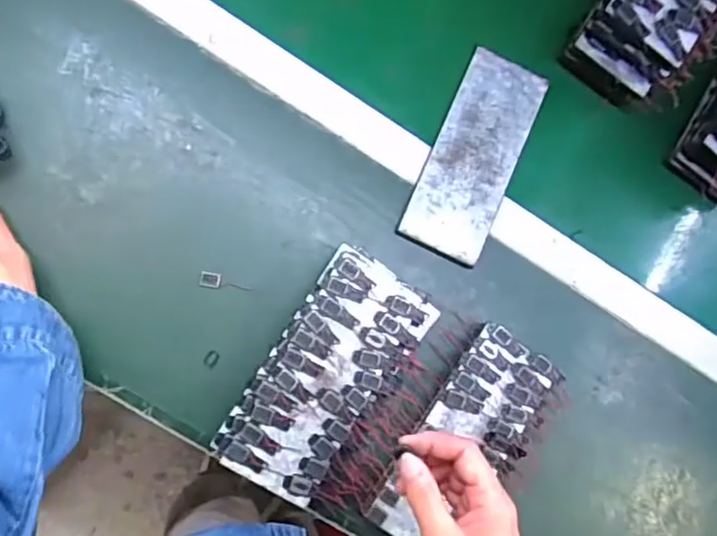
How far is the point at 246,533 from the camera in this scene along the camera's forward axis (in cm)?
49.5

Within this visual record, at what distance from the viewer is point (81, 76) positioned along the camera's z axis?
0.534 meters

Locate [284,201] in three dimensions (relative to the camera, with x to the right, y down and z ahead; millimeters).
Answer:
(-67, -60, 555)

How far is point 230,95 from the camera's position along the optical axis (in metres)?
0.550

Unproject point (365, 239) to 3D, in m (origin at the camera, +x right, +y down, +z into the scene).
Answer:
(0.006, -0.026, 0.569)

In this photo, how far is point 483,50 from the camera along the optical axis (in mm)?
592

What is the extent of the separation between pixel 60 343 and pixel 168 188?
158mm

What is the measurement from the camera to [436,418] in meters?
0.544

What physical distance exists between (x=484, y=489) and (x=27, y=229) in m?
0.417

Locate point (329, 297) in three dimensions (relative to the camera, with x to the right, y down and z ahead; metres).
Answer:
(-0.025, 0.025, 0.517)

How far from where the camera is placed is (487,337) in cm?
55.3

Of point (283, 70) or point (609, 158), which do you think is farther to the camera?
point (609, 158)

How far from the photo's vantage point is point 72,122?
20.91 inches

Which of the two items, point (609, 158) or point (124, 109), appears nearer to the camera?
point (124, 109)

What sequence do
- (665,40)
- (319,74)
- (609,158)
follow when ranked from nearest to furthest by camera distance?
(665,40)
(319,74)
(609,158)

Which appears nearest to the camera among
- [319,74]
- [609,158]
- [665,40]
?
[665,40]

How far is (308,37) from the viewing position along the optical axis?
22.53 inches

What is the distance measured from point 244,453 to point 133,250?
0.199 meters

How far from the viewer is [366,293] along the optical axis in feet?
1.717

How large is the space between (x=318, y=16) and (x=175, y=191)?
0.207 m

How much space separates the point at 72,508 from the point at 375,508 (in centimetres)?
85.0

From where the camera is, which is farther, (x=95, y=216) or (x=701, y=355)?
(x=701, y=355)

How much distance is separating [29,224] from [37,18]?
0.594 feet
